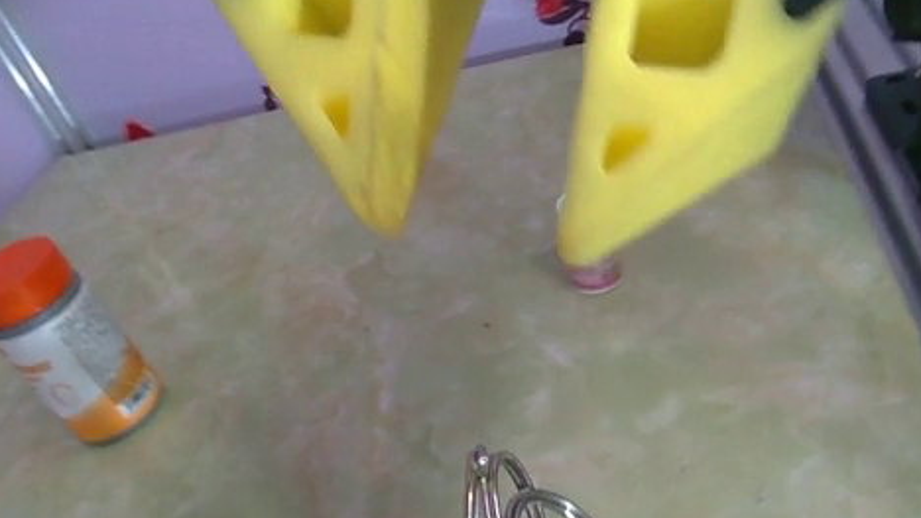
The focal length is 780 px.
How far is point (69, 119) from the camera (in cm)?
83.1
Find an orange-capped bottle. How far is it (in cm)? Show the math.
Pixel: (26, 294)
Opposite edges: (24, 373), (102, 306)
Apparent span = sqrt((102 - 24)^2 + (373 - 306)^2) = 103 px
True span ≈ 5.0 cm
Depth = focal length * true span / apparent span = 780 * 5.0 / 103 = 37.9 cm
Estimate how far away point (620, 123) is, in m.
0.09
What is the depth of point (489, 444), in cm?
35.0
